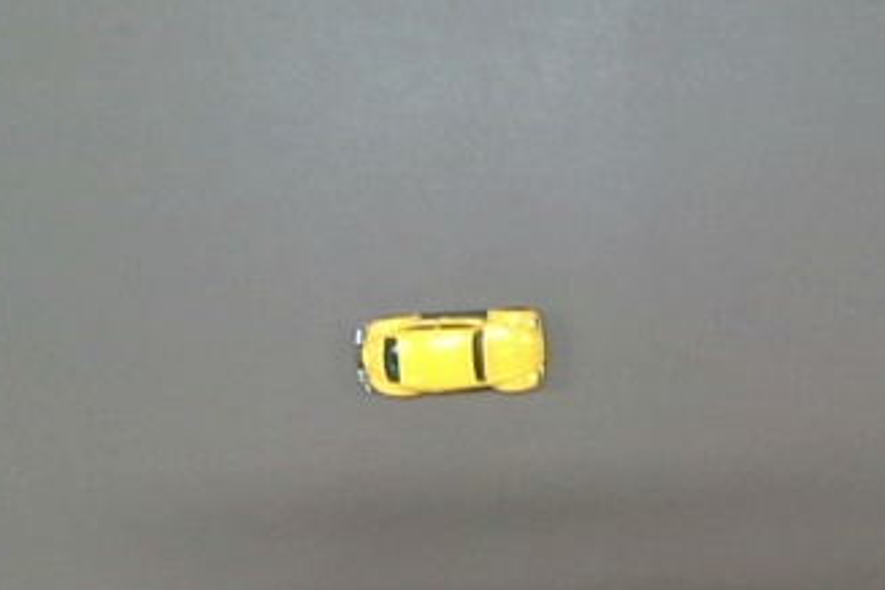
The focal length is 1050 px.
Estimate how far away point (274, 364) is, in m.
0.63
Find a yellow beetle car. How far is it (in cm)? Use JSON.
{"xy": [426, 353], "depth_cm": 59.0}
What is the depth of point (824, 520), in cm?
65.0
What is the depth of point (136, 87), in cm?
59.5
